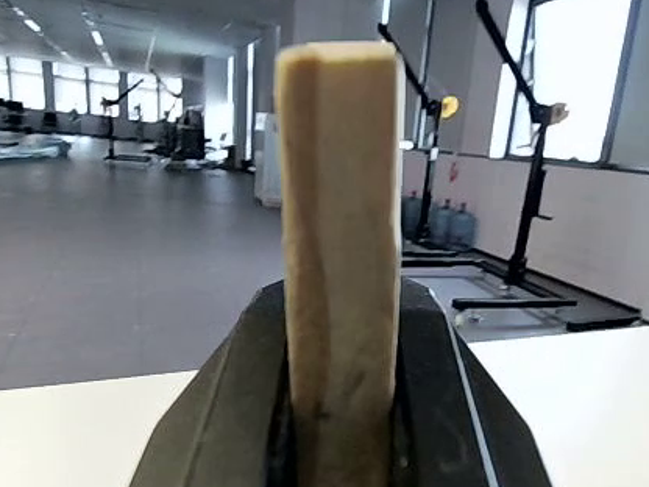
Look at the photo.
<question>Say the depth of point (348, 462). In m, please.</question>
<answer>0.063m</answer>
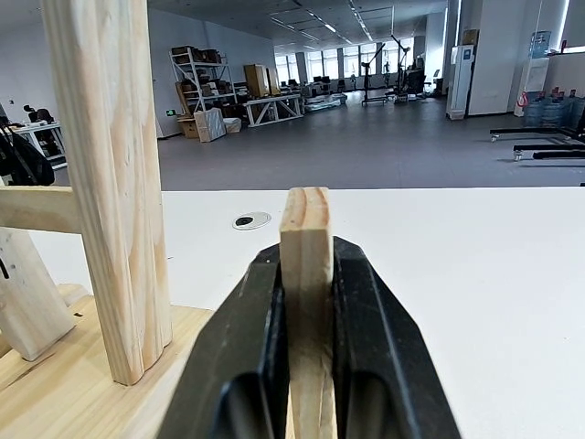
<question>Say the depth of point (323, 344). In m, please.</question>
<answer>0.075m</answer>
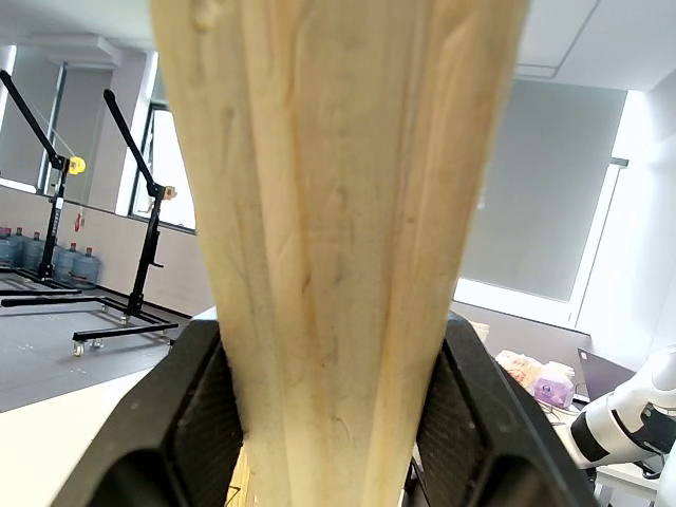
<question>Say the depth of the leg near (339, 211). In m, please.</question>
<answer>0.051m</answer>
